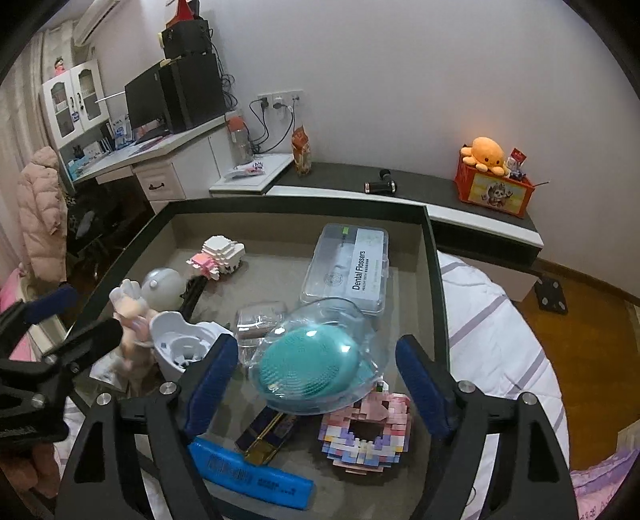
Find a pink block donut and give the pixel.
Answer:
[368,431]

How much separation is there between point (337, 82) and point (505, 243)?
3.164ft

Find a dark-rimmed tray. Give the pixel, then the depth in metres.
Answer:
[434,280], 0.145 metres

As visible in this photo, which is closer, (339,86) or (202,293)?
(202,293)

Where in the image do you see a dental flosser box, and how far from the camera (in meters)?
(351, 267), 0.179 meters

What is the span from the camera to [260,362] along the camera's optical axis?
0.387ft

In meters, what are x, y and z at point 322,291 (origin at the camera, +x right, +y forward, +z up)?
(0.005, 0.171, -0.012)

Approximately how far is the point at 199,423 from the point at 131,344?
10.0 centimetres

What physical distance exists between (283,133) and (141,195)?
176.9 centimetres

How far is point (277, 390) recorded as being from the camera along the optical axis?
10.6 centimetres

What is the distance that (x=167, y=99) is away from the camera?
0.74 m

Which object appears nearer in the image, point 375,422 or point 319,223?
point 375,422

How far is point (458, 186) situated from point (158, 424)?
1151mm

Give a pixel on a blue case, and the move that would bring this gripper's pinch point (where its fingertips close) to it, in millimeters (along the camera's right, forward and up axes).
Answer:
[248,475], offset (-39, -29, -76)

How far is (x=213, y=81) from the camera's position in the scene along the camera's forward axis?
0.84 m

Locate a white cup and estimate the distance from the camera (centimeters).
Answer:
(184, 348), 13.6 centimeters

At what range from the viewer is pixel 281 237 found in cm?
23.9

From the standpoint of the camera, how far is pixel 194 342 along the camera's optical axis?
0.461 ft

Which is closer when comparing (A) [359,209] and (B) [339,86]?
(A) [359,209]

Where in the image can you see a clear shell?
[307, 367]

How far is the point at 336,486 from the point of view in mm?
105

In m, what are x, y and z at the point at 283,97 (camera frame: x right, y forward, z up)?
(-0.151, 0.949, 0.843)

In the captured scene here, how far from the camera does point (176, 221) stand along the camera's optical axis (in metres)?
0.26
